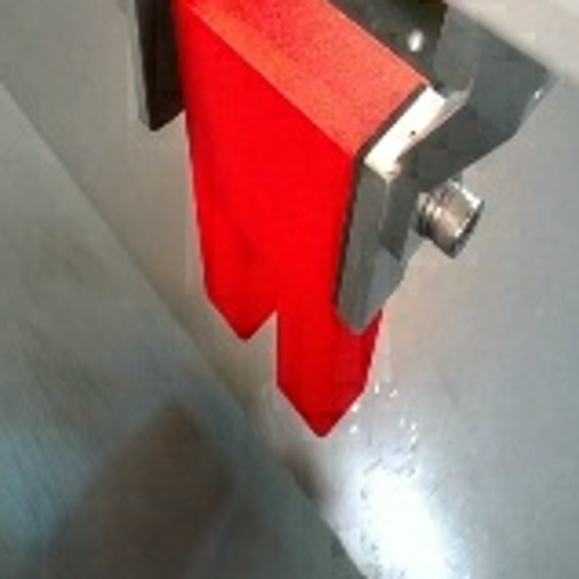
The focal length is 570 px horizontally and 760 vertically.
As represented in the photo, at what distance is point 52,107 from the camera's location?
0.328 meters

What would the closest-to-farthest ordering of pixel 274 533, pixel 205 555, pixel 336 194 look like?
1. pixel 336 194
2. pixel 205 555
3. pixel 274 533

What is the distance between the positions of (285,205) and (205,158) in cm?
3.2

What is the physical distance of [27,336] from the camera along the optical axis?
18.0 cm

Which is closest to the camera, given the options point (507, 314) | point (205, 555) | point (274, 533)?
point (205, 555)

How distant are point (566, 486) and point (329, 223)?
0.539 ft

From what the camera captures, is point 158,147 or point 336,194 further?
point 158,147

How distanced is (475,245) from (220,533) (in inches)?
6.99

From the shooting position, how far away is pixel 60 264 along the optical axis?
0.223 meters

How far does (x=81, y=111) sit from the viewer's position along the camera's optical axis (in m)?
0.326

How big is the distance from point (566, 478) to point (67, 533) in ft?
0.640

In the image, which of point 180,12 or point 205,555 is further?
point 205,555

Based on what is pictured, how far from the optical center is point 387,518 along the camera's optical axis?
228 millimetres

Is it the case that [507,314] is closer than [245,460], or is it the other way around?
[245,460]

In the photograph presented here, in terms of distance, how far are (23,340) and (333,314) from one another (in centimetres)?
10.2

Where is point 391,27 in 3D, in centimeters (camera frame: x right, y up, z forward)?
(6.1, 11.9, 35.2)

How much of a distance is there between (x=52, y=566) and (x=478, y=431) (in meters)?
0.179

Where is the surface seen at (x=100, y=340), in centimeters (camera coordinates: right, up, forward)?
(-7.0, -1.4, 20.3)

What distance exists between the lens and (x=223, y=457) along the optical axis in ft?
0.661

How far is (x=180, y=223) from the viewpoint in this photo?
0.291 m

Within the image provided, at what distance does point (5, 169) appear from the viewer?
250 mm

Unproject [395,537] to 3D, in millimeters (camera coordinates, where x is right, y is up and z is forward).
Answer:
(41, -72, 225)

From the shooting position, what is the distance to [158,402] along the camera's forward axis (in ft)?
0.656
